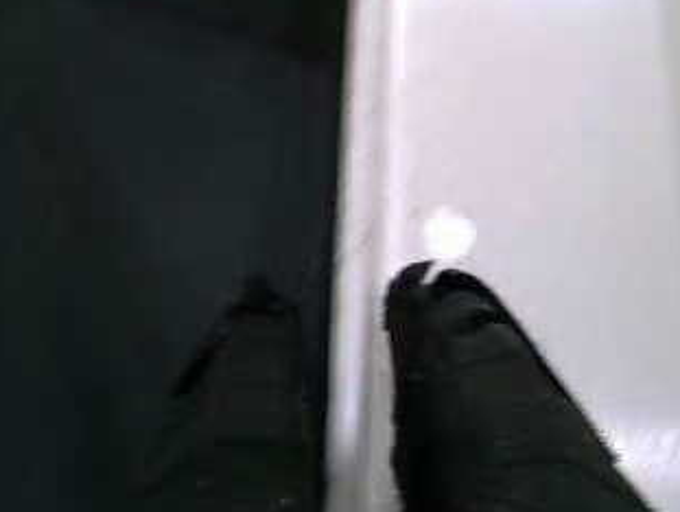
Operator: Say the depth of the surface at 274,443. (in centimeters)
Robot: 7.1cm
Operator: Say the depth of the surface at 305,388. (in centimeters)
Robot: 8.0cm
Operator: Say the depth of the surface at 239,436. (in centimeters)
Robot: 7.0cm
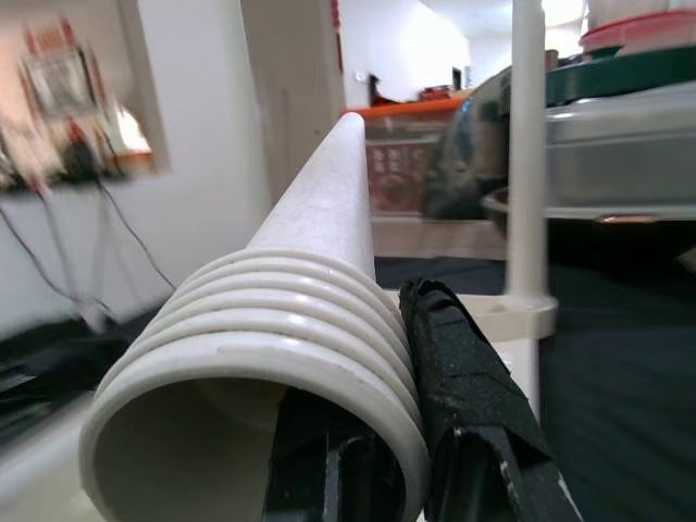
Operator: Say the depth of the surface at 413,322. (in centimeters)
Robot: 8.1cm
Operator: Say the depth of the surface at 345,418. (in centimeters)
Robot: 5.7cm
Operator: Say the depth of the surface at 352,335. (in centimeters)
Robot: 6.5cm
